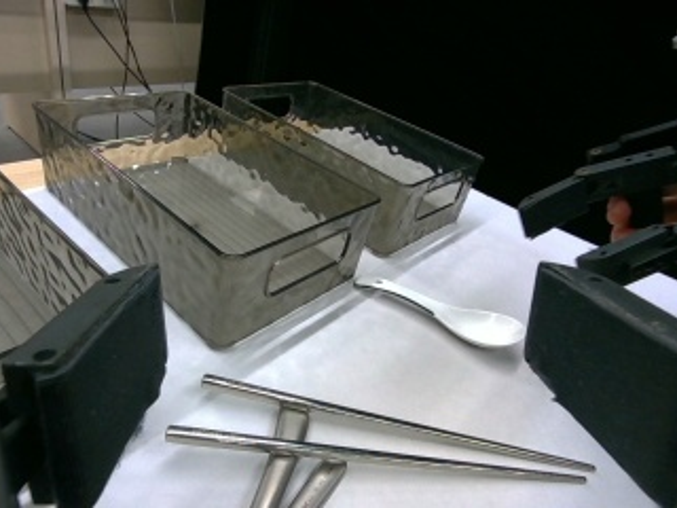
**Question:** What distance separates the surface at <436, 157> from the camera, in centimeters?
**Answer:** 53.1

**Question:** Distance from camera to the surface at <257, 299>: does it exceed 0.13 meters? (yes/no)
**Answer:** yes

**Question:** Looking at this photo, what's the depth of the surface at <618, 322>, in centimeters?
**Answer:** 7.8

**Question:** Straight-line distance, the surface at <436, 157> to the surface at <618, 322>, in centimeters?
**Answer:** 47.4

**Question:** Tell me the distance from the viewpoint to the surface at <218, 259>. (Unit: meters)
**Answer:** 0.253

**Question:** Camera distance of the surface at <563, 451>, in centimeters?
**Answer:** 29.3

